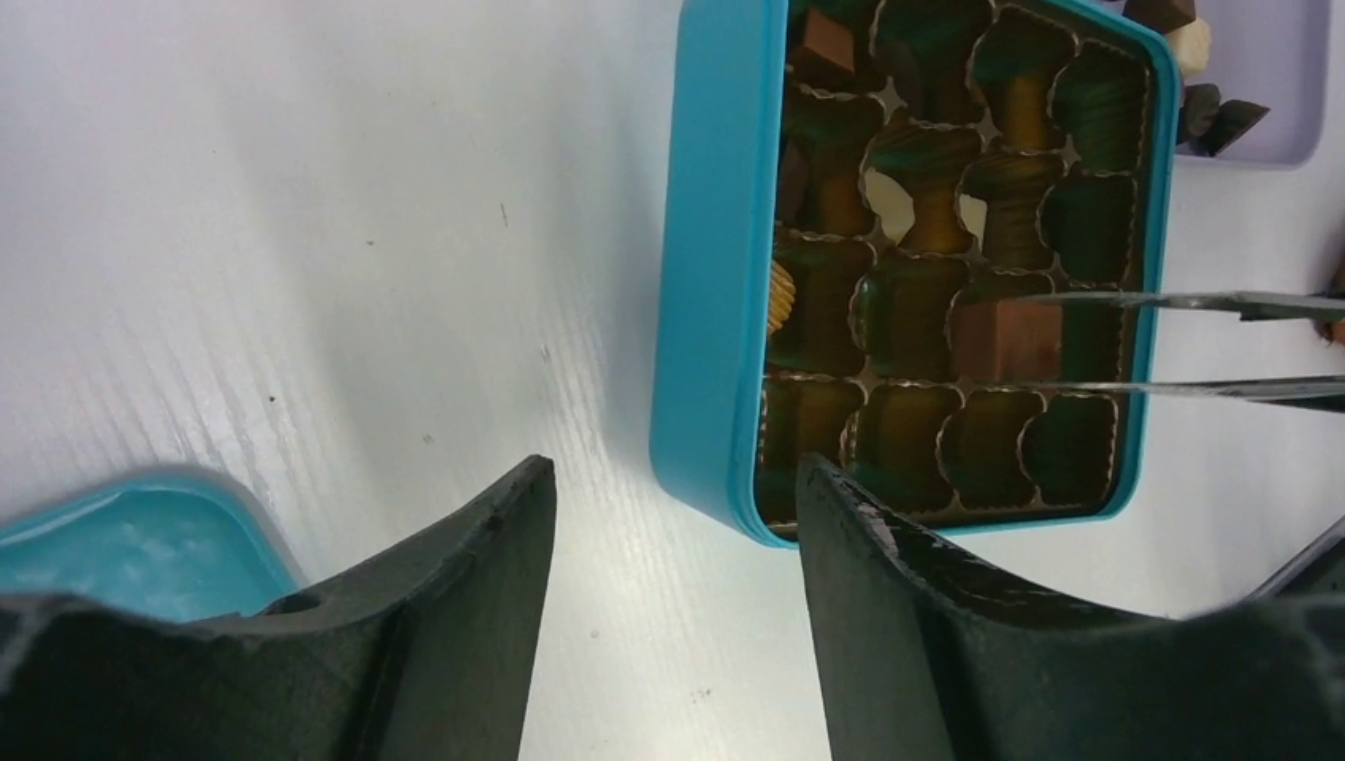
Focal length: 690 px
Would a person facing the camera need to reach to their right to get the lilac plastic tray seen at (1282, 78)?
Answer: no
After spinning the image a half circle, would the lilac plastic tray seen at (1282, 78) lie right or left of centre?
Answer: left
